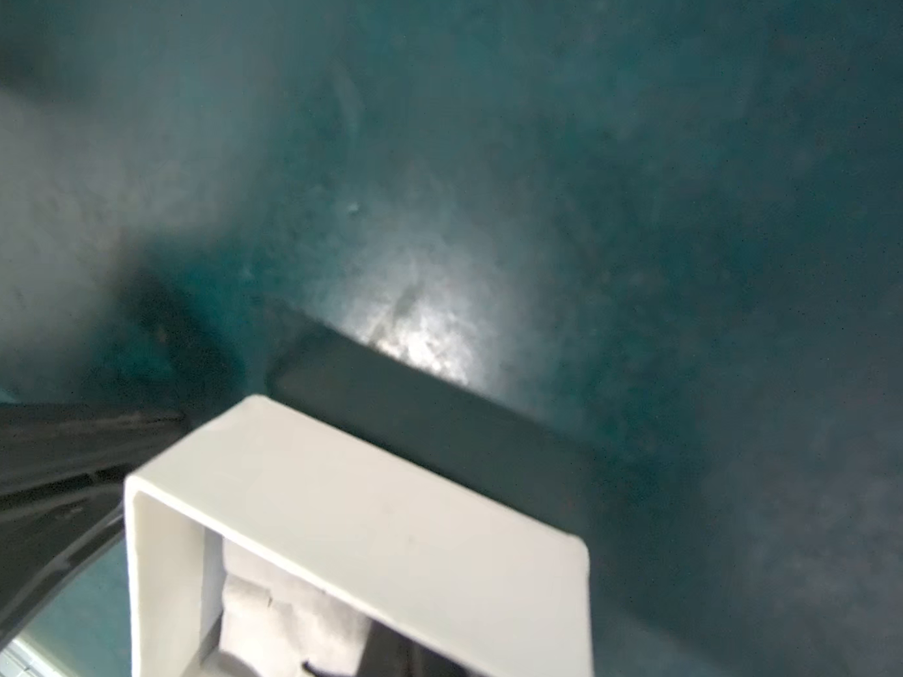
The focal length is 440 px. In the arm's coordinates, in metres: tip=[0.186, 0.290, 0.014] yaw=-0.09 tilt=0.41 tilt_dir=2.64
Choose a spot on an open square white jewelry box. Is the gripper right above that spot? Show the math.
Open square white jewelry box: pixel (373, 511)
Going straight down, the gripper lands at: (409, 589)
Gap right in the image ≈ -0.002 m
Gap up in the image ≈ 0.030 m
Image right, in the arm's axes = (cos(yaw), sin(yaw)) = (cos(-0.09), sin(-0.09)) = (0.996, -0.090)
Image up, in the arm's axes = (-sin(yaw), cos(yaw)) = (0.090, 0.996)
Move = gap right * image right + gap up * image up = -0.002 * (0.996, -0.090) + 0.030 * (0.090, 0.996) = (0.001, 0.030) m
Target = tip + move = (0.186, 0.290) + (0.001, 0.030) = (0.187, 0.320) m
Length of the move = sqrt(0.001^2 + 0.030^2) = 0.030 m
Lined up (within 0.02 m)? 0.030 >= 0.02, so no
